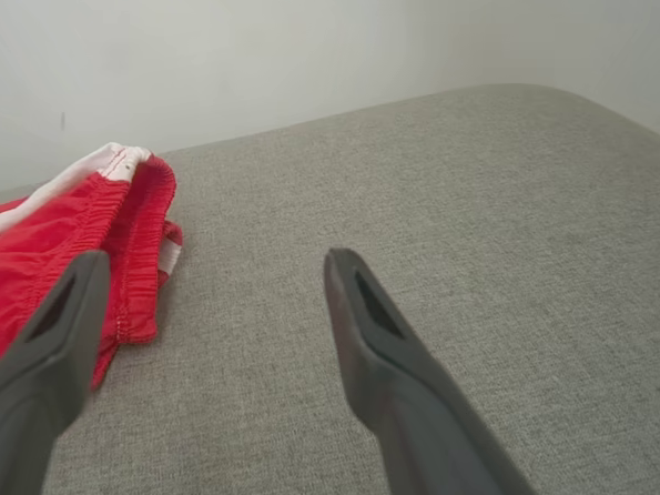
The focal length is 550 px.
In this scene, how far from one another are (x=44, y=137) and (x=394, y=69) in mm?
366

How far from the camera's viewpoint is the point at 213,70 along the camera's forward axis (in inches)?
20.79

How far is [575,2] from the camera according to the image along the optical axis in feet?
1.86

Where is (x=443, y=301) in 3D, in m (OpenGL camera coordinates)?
(0.047, -0.023, -0.239)

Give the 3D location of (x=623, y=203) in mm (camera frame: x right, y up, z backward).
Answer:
(144, 22, -293)

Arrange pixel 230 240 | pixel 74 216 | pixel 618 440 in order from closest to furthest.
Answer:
pixel 618 440
pixel 74 216
pixel 230 240

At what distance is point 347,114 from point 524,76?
265 mm

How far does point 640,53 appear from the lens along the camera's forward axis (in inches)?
23.91

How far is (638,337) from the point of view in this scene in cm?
22.0

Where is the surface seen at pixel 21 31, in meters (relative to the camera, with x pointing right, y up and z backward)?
(-0.288, 0.205, -0.470)

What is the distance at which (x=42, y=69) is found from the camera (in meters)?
0.49

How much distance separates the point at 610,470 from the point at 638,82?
0.56 metres

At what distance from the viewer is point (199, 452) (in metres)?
0.19

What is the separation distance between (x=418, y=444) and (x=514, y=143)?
31.4cm

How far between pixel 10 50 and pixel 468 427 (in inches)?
21.92

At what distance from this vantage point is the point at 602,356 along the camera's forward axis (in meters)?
0.21

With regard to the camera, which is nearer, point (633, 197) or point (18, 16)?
point (633, 197)

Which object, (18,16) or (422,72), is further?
(422,72)

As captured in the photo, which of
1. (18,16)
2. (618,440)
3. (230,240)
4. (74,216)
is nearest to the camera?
(618,440)

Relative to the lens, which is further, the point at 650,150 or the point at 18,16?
the point at 18,16

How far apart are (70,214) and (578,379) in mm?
222

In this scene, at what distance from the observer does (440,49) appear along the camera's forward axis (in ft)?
1.86

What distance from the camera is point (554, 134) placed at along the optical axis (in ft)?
1.19
